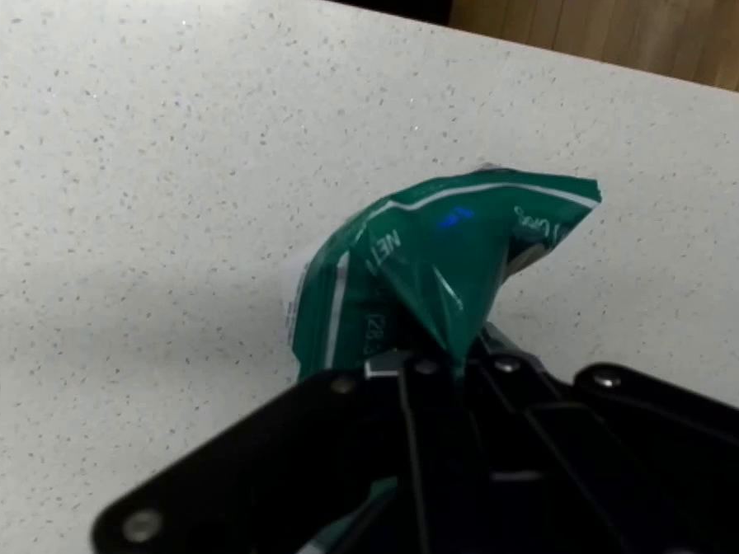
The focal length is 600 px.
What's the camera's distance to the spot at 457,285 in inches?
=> approx. 6 inches
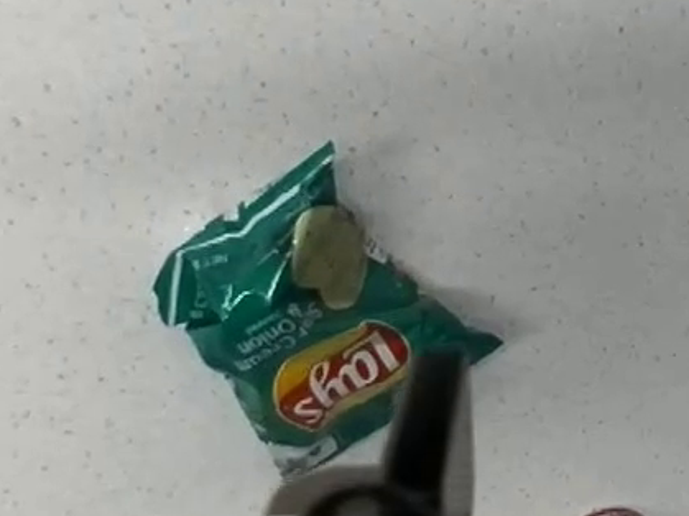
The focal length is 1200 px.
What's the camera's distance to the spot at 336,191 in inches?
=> approx. 22 inches
